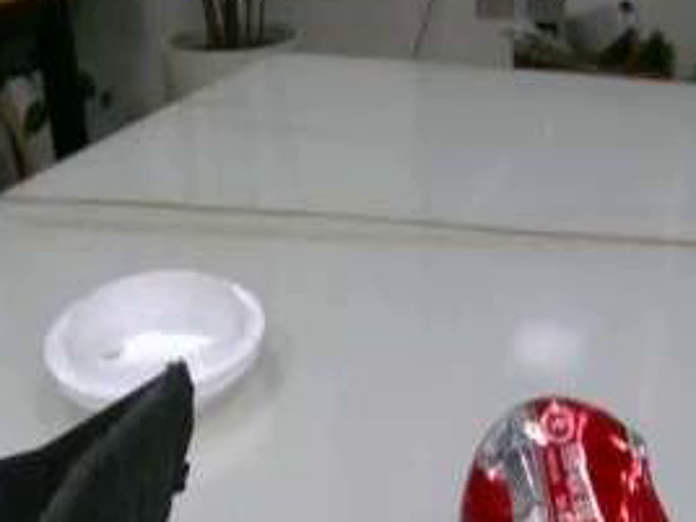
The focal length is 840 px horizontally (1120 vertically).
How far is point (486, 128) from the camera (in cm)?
66.3
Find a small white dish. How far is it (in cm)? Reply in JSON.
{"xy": [146, 323], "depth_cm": 39.6}
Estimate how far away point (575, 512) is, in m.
0.225
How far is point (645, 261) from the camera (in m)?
0.471
